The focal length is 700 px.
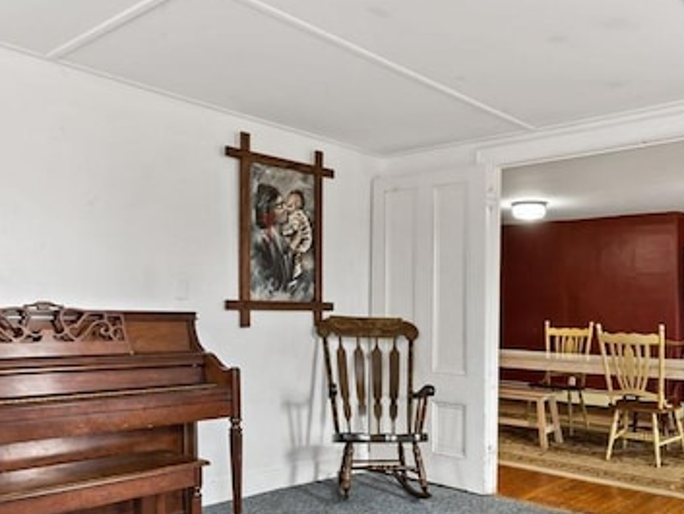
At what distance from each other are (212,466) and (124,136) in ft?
5.99

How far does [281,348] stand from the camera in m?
4.30

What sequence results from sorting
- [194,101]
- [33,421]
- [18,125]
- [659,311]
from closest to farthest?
[33,421], [18,125], [194,101], [659,311]

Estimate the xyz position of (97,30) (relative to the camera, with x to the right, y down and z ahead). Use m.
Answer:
(-0.98, -0.91, 2.94)

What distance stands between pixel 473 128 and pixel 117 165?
2051mm

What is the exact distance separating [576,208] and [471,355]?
364cm

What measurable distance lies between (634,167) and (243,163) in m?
3.04

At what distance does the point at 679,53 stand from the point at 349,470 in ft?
8.96

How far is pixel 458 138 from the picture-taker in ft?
14.7

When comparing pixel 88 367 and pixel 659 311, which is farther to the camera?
pixel 659 311

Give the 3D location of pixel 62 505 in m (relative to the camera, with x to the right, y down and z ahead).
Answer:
(-1.03, 0.92, 2.58)

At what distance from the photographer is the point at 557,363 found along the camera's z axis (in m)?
5.79

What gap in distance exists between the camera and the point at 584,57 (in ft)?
9.95

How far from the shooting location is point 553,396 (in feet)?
19.1

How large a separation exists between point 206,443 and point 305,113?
1.92 meters

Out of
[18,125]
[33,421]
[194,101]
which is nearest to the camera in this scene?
[33,421]

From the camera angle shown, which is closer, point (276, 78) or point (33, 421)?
point (33, 421)

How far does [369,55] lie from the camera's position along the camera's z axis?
10.2 ft

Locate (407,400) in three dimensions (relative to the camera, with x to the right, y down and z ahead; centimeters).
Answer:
(42, 91, 436)

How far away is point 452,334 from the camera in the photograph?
4.43 meters

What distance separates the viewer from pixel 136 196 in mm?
3663

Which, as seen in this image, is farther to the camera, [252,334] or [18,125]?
[252,334]

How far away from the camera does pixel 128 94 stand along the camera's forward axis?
364cm
